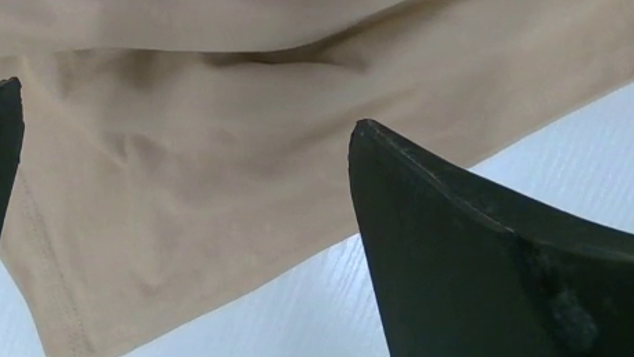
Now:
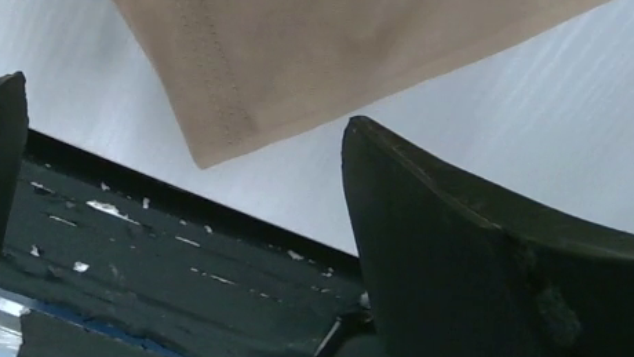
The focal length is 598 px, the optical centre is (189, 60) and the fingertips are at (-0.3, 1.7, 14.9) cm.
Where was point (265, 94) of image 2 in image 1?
[98, 325]
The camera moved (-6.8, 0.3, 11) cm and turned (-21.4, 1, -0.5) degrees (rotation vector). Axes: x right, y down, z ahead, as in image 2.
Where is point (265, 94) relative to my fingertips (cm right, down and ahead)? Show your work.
Match in image 1: (98, 325)
Lens distortion: small
With the camera's turn undone = (98, 325) rotated by (21.4, -1, 0.5) degrees = (94, 86)
Disparity in x = 94 - 265 = -171 px
Pixels from centre = 94 - 189 = -95 px
Depth = (focal length × move right - pixels from centre × move ahead) / disparity = (598 × (-6.8) - (-95) × 11) / (-171) = (-4066.4 - (-1045)) / (-171) = -3021.4 / (-171) = 17.7 cm
Right of the camera = (x - centre x) × depth / focal length = (265 - 189) × 17.7 / 598 = 2.2 cm
Down from the camera = (y - centre y) × depth / focal length = (94 - 60) × 17.7 / 598 = 1.0 cm
Offset = (right, down, depth) - fingertips = (2.2, 1.0, 17.7) - (-0.3, 1.7, 14.9) = (2.5, -0.7, 2.8) cm
Between the fingers? no
